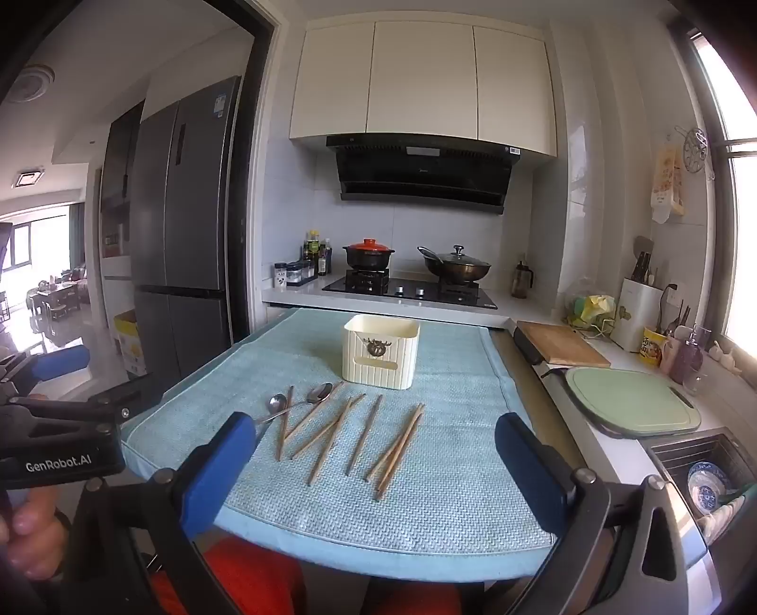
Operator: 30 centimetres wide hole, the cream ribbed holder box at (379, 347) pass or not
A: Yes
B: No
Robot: A
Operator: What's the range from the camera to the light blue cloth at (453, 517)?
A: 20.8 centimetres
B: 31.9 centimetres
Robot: B
